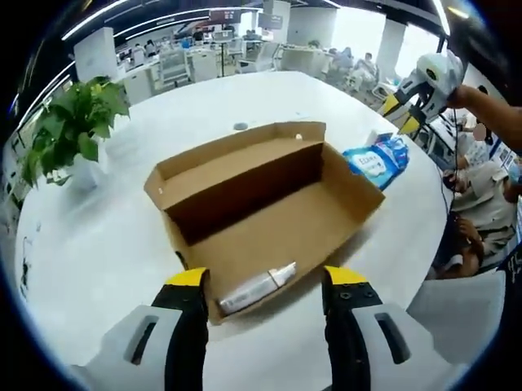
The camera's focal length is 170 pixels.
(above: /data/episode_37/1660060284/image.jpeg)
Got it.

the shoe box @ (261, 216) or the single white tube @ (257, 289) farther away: shoe box
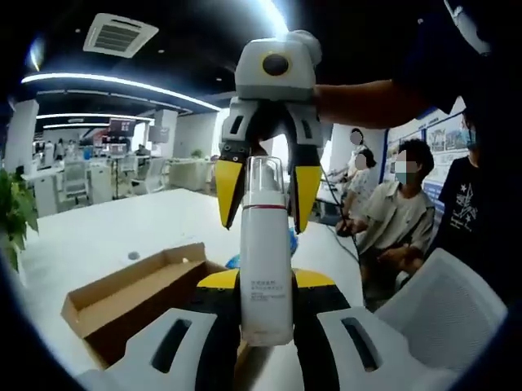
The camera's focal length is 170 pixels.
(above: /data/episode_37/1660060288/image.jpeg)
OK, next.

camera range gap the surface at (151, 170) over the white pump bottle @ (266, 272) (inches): 81.1
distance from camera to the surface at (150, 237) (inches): 18.9
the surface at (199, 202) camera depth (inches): 37.6
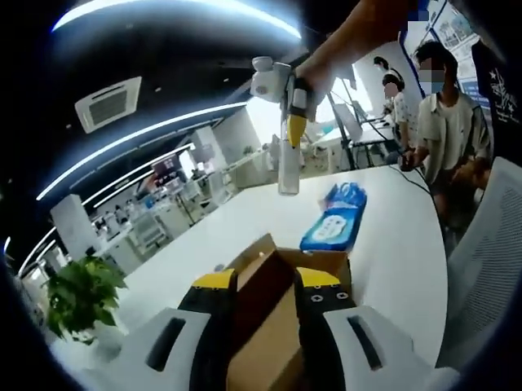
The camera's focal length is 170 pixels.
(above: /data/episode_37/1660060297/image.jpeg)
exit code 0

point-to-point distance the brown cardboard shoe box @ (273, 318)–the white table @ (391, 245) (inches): 11.8
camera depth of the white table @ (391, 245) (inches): 11.9
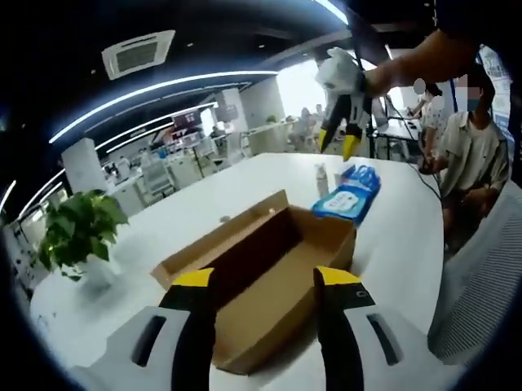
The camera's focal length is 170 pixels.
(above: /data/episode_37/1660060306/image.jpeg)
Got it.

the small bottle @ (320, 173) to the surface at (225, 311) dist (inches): 16.4
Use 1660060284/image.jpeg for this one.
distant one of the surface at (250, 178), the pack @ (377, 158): pack @ (377, 158)
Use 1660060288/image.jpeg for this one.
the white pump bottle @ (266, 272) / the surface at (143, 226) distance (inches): 26.3
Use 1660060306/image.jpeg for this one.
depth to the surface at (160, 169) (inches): 103.4
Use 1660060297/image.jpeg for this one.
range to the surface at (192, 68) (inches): 88.3
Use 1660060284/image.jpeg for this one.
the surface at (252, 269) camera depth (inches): 9.5
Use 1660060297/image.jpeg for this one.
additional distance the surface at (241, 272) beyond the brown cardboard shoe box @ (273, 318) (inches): 6.3
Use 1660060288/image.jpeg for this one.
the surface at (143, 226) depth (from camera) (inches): 21.2
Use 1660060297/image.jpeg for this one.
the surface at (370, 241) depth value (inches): 13.8
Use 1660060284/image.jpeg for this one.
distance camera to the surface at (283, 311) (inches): 8.2
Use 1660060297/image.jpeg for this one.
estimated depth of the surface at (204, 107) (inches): 169.8
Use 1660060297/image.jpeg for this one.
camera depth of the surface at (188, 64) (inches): 80.7
